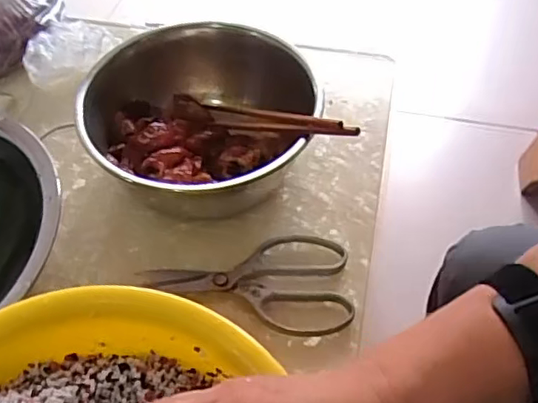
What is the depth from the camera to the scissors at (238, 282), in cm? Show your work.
Edges: (140, 277), (348, 258)
True span parallel to the image plane: about 20.1 cm
Span in the image = sqrt((348 - 140)^2 + (277 - 258)^2) = 209 px
Focal length: about 580 px
Depth = focal length * true span / span in the image = 580 * 20.1 / 209 = 55.8 cm
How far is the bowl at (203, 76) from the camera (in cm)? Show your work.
Edges: (75, 110), (322, 110)
True span parallel to the image plane: about 26.8 cm
Span in the image = 322 - 75 = 247 px
Depth = focal length * true span / span in the image = 580 * 26.8 / 247 = 62.9 cm
